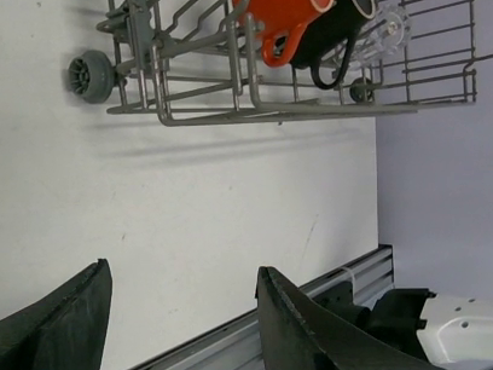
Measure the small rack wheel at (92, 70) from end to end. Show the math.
Actual span ≈ 3.5 cm
Endpoints: (92, 50), (92, 103)
Span in the image = 103 - 50 = 53 px
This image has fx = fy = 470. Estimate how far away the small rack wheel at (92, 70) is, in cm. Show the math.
Distance = focal length · actual span / span in the image = 470 · 3.5 / 53 = 31.0 cm
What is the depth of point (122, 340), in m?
0.388
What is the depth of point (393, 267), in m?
0.846
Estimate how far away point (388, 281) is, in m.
0.836
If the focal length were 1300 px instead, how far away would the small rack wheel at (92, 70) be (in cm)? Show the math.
Distance = focal length · actual span / span in the image = 1300 · 3.5 / 53 = 85.8 cm
